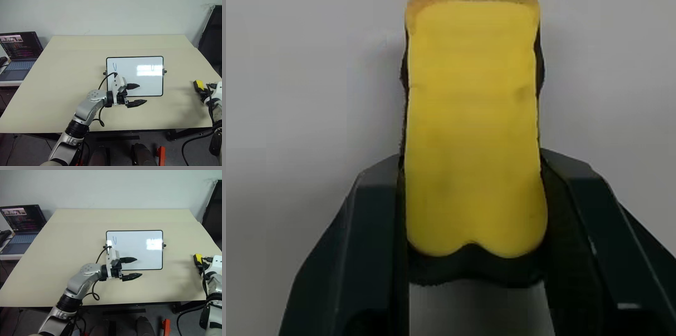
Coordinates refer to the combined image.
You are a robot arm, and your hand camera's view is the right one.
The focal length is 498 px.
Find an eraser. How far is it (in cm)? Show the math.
Pixel: (474, 135)
Edge pixels: (406, 127), (538, 127)
Apparent size = 538 − 406 = 132 px
True size ≈ 2.5 cm
Depth = focal length × true size ÷ apparent size = 498 × 2.5 ÷ 132 = 9.4 cm
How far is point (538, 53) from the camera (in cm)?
10.9
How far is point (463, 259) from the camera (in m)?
0.083
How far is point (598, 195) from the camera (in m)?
0.076
